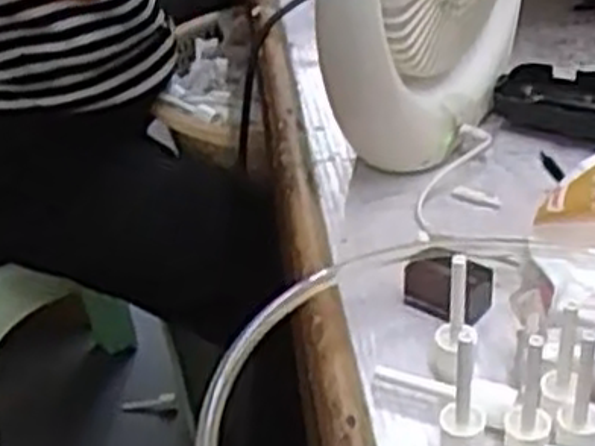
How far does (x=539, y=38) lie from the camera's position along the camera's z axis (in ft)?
2.530

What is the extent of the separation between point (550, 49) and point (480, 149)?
172 mm

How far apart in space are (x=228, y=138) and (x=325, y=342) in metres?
0.538

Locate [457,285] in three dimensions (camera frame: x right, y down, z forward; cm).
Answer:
(7.2, 2.8, 47.1)

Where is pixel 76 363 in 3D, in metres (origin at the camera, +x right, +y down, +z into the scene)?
(-0.313, 0.198, 1.572)

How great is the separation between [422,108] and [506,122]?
0.239ft

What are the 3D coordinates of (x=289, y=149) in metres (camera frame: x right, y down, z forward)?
(-0.004, -0.045, 0.645)

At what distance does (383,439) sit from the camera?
0.471 meters

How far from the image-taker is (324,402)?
1.563 ft

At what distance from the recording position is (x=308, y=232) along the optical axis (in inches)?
23.13

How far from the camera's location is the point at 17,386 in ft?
4.945

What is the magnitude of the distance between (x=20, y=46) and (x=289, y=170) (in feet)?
1.370

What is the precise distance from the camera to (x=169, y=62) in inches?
41.42

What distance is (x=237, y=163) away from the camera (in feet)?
3.375

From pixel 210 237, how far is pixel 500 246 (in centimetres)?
50.2

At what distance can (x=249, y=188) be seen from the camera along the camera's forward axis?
1.024 m

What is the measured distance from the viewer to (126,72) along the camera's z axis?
3.345ft
